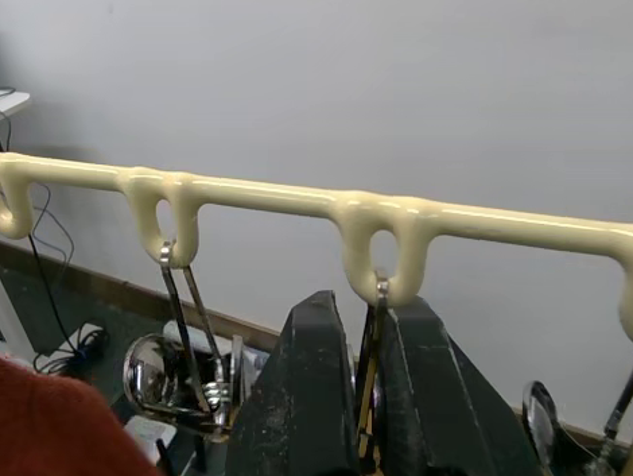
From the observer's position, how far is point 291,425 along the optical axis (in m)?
0.06

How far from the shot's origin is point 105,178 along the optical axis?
109 millimetres

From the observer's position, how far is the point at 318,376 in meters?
0.07

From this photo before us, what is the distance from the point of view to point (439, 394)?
0.223 feet

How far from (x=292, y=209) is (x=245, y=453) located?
4.8 cm

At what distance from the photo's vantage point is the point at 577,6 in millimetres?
648

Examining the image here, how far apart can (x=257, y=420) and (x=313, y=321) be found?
0.02 metres

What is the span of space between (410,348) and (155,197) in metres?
0.06

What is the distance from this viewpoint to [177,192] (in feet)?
0.34

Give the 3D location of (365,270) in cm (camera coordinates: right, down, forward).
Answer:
(0.9, 0.6, 9.3)

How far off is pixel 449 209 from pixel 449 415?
3.5 cm

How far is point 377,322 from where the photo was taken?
0.294ft

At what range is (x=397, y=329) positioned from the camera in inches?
3.17

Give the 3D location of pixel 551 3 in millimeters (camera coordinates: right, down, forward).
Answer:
(292, -292, 657)

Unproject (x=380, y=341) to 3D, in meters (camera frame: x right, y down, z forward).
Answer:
(0.011, 0.017, 0.088)

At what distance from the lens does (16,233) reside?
0.381 feet
